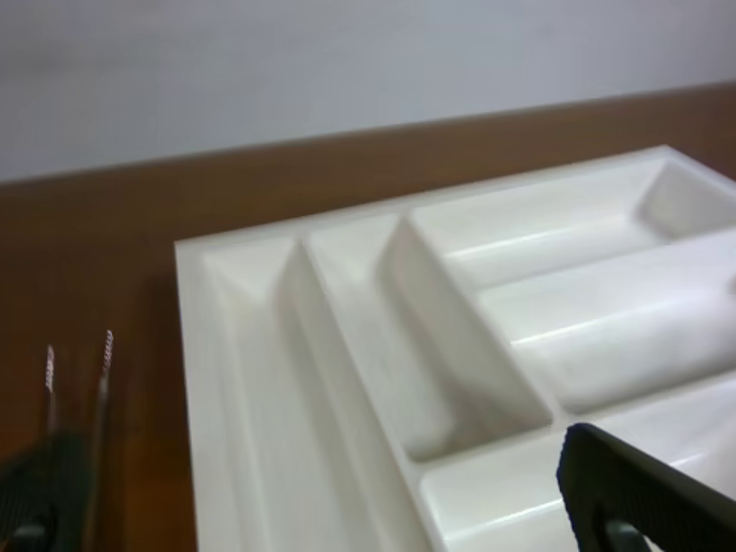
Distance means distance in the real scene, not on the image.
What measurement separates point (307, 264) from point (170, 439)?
0.143 metres

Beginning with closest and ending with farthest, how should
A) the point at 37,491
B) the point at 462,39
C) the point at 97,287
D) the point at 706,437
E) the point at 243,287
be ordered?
the point at 37,491 → the point at 706,437 → the point at 243,287 → the point at 97,287 → the point at 462,39

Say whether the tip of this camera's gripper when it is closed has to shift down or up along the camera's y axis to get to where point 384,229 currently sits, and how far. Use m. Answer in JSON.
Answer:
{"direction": "up", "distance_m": 0.070}

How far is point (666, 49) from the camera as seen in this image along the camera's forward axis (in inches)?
27.13

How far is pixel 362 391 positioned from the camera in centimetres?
26.1

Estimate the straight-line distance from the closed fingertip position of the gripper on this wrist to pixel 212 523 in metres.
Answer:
0.135

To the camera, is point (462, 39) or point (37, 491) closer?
point (37, 491)

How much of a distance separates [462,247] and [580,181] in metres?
0.113

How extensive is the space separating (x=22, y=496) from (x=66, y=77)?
57.2cm

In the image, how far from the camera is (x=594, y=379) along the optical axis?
1.060 feet

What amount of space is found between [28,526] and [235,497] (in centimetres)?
14.7

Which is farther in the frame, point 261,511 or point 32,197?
point 32,197

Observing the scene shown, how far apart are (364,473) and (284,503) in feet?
0.148

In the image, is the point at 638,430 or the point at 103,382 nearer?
the point at 638,430

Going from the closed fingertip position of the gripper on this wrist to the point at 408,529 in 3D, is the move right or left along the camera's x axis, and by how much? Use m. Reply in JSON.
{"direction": "right", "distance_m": 0.026}

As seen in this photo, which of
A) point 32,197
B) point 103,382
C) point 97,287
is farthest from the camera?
point 32,197

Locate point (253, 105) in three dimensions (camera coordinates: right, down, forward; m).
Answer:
(-0.136, -0.203, 0.581)

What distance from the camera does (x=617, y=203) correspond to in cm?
44.9

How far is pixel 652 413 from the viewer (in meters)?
0.253

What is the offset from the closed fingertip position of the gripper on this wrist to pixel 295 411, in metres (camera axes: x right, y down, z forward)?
(-0.036, 0.049, 0.206)

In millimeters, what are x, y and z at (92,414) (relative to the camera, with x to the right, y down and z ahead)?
(-173, 87, 298)

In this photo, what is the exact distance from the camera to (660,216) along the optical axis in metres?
0.455

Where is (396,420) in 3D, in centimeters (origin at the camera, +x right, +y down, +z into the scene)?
(1.6, 8.6, 29.8)

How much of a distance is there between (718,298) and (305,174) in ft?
1.267

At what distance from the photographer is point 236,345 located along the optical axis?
1.120 feet

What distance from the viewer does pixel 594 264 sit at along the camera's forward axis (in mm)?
342

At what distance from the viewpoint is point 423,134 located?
24.54 inches
